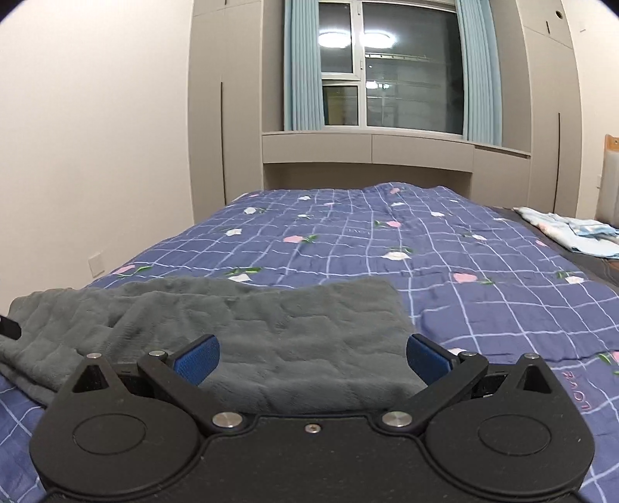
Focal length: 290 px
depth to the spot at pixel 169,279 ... 33.9 centimetres
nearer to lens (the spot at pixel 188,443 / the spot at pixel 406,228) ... the spot at pixel 188,443
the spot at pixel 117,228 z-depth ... 122.6 centimetres
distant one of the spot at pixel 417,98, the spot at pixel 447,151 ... the spot at pixel 417,98
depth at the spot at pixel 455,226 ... 70.0 centimetres
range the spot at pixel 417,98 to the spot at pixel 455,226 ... 209.2 centimetres
